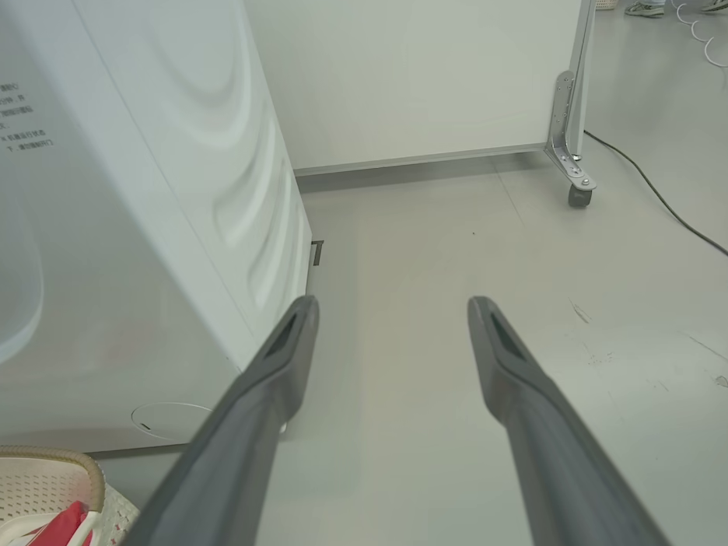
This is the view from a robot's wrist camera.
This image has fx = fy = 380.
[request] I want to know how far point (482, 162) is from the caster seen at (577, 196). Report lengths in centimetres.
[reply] 26.5
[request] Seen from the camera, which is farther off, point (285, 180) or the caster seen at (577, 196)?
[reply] caster seen at (577, 196)
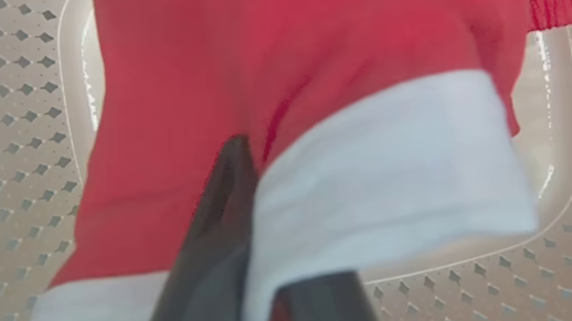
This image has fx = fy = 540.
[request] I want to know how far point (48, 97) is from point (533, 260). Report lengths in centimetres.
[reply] 21.4
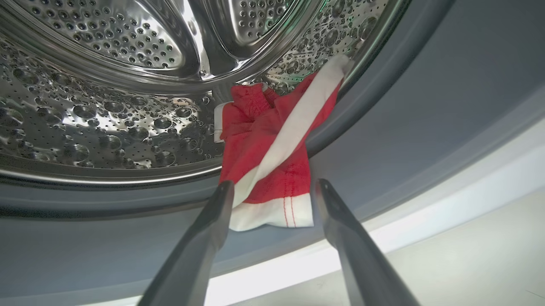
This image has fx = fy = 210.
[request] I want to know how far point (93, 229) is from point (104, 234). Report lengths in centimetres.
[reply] 0.9
